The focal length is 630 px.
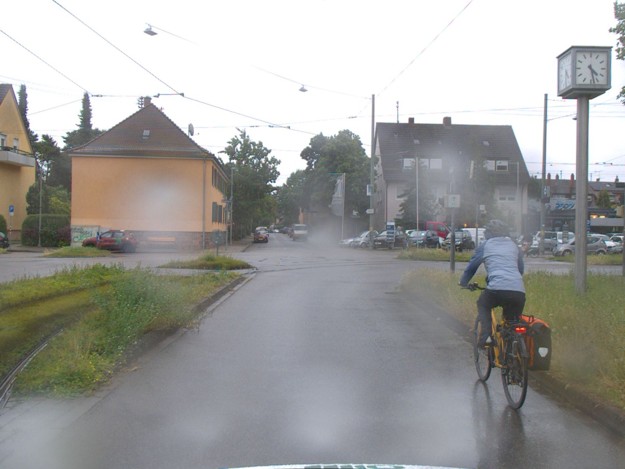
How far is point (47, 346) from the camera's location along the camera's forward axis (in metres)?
7.71

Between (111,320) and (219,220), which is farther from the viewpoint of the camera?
(219,220)

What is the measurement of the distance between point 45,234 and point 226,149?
29800 millimetres

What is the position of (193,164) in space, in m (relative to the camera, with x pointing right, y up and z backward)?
(-9.00, 5.04, -47.99)

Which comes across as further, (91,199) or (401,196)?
(401,196)

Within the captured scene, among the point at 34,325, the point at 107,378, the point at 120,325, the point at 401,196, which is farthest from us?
the point at 401,196

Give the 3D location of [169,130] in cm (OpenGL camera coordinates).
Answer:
(-1120, 780, -4961)

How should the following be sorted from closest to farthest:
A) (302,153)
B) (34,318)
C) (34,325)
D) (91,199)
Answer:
(34,325) < (34,318) < (91,199) < (302,153)

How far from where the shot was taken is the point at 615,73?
12062mm

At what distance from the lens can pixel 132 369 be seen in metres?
6.81

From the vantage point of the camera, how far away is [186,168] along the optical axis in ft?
157

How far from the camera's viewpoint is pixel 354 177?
64.3 meters

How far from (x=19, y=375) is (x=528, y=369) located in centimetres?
492

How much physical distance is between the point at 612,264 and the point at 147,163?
32.5 meters

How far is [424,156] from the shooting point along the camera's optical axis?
69.5m

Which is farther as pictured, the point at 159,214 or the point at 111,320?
the point at 159,214

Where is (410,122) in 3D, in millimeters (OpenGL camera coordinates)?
(11827, 12857, -75778)

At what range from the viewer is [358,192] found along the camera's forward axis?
6424 cm

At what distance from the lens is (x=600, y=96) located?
40.3ft

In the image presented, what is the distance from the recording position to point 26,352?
25.0 ft

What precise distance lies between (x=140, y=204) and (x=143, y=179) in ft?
5.71

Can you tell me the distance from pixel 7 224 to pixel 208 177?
53.2 ft

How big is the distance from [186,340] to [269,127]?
18.8 metres
